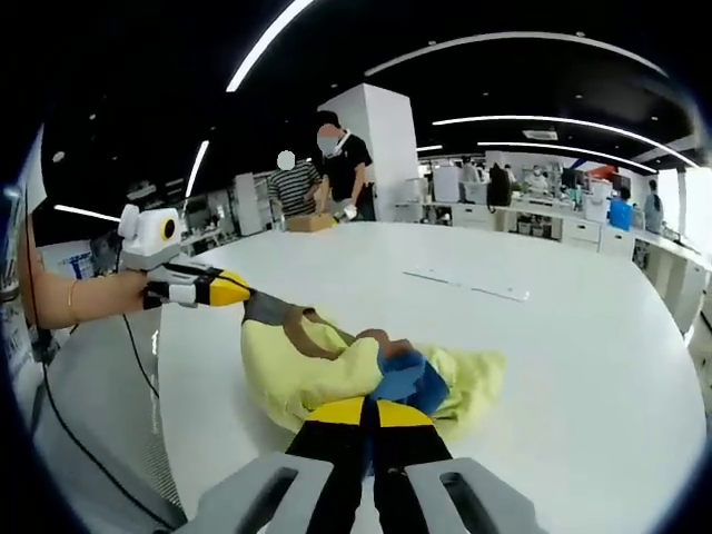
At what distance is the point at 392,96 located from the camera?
106.91 inches

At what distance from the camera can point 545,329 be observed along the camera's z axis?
283 mm

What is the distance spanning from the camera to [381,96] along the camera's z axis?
258.4 centimetres

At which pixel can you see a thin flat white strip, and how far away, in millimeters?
(467,284), 461 millimeters

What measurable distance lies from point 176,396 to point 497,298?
566 mm

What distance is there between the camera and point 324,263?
71.0 cm

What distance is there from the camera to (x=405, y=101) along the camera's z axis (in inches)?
114.55

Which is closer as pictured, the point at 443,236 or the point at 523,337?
the point at 523,337

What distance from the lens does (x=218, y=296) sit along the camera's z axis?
215mm

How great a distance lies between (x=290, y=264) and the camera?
0.76 meters

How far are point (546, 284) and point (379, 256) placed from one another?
0.47 m

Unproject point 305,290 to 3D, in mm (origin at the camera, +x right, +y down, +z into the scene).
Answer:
(-137, 5, 529)

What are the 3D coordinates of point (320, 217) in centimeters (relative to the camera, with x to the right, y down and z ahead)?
(-26.1, -42.0, 132.9)

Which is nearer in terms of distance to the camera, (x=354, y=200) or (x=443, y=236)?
(x=443, y=236)

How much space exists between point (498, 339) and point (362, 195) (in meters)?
1.57

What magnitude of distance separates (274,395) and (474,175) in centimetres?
256.2

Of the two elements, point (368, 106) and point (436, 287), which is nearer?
point (436, 287)

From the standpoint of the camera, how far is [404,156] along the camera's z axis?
10.118 ft
